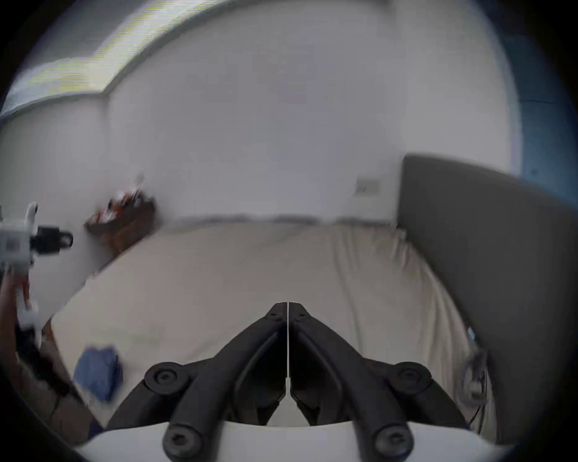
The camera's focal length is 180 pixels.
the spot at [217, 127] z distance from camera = 111.3 cm.
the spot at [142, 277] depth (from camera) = 72.4 cm.
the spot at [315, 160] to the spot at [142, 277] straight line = 129.8 cm.
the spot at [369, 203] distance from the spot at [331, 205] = 28.0 cm.
